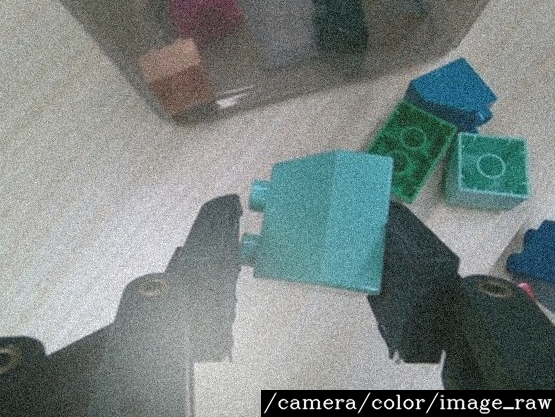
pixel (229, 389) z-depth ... 17.7 cm.
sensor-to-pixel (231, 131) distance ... 22.4 cm.
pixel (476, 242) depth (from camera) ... 19.3 cm.
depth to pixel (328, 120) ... 22.3 cm.
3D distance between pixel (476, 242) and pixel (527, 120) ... 8.1 cm.
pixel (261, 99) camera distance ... 22.1 cm.
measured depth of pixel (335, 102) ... 22.6 cm.
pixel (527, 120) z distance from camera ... 21.5 cm.
